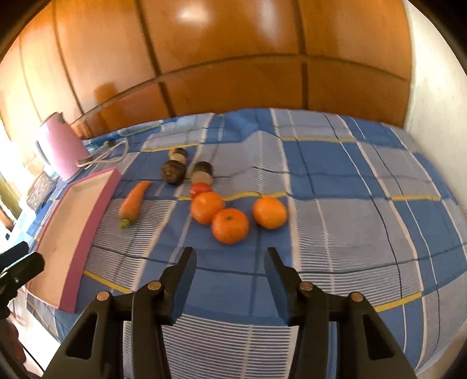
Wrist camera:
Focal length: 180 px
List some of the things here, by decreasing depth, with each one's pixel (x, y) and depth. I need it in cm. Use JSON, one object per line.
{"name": "brown mushroom", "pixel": [173, 171], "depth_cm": 27.8}
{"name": "brown mushroom", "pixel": [202, 171], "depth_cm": 25.9}
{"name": "red tomato", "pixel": [197, 188], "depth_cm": 24.7}
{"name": "orange carrot", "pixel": [129, 211], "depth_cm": 23.8}

